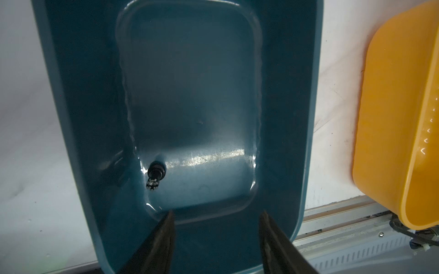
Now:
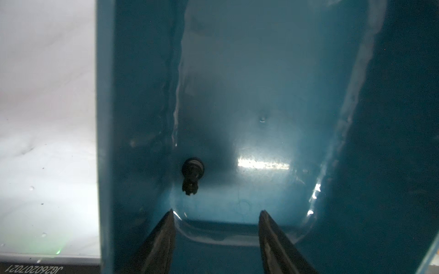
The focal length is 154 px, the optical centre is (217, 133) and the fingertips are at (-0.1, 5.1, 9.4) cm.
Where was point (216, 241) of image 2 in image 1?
[190, 220]
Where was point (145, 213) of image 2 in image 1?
[126, 215]
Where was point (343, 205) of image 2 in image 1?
[268, 168]
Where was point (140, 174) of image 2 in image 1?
[114, 187]
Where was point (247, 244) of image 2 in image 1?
[214, 216]
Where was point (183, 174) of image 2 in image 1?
[150, 177]
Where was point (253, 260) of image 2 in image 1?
[223, 227]
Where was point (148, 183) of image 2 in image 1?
[122, 191]
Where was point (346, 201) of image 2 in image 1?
[268, 166]
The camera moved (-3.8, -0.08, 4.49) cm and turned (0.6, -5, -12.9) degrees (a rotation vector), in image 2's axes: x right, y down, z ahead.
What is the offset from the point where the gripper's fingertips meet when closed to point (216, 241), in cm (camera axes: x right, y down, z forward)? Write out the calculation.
In image 1: (190, 220)
Lens distortion: small
With the camera's turn undone = (190, 220) rotated by (-0.6, 5, 12.9) degrees = (185, 214)
Shift in x = 185 - 216 = -31 px
Pixels from centre = 185 - 217 = -32 px
Depth = (focal length * move right - pixels from centre * move ahead) / shift = (154 * (-3.8) - (-32) * 4.49) / (-31) = (-585.2 - (-143.68)) / (-31) = -441.52 / (-31) = 14.2 cm
Right of the camera: about -0.1 cm
Down from the camera: about 9.4 cm
Offset = (right, down, depth) - fingertips = (-0.1, 9.4, 14.2) - (-0.1, 5.1, 9.4) = (0.0, 4.3, 4.8) cm
If I closed now, would that point be between the fingertips? no
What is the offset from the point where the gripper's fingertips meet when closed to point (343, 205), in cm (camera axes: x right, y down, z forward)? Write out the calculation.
In image 1: (268, 168)
Lens distortion: small
With the camera's turn undone = (268, 168) rotated by (-0.6, 5, 12.9) degrees = (274, 183)
Shift in x = 274 - 343 = -69 px
Pixels from centre = 274 - 217 = 57 px
Depth = (focal length * move right - pixels from centre * move ahead) / shift = (154 * (-3.8) - 57 * 4.49) / (-69) = (-585.2 - 255.93) / (-69) = -841.13 / (-69) = 12.2 cm
Right of the camera: about 10.0 cm
Down from the camera: about 5.4 cm
Offset = (right, down, depth) - fingertips = (10.0, 5.4, 12.2) - (-0.1, 5.1, 9.4) = (10.1, 0.3, 2.8) cm
If I closed now, would that point be between the fingertips? no
